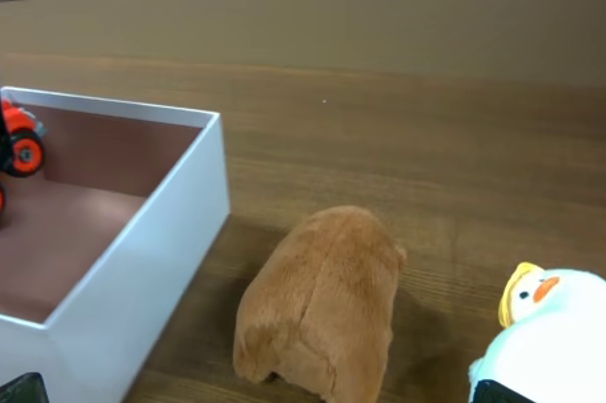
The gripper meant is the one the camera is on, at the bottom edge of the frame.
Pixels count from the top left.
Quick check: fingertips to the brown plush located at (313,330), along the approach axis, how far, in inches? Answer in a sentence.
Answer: Along where the gripper points, the separation between its tips and the brown plush located at (313,330) is 3.5 inches.
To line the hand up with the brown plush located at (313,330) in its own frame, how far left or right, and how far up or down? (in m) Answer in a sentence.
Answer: In gripper coordinates, pointing the fingers straight at the brown plush located at (313,330) calls for a shift of 0.021 metres to the right and 0.048 metres down.
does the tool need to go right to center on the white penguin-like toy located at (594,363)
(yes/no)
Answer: yes
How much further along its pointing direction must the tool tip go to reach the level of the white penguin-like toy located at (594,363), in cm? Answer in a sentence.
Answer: Moving straight along its axis, the tool tip reaches the level of the white penguin-like toy located at (594,363) after 6.3 centimetres.
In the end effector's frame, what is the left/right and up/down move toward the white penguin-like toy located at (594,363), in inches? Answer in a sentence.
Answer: The in-plane displacement from the gripper axis to the white penguin-like toy located at (594,363) amounts to 5.1 inches to the right and 1.8 inches down.
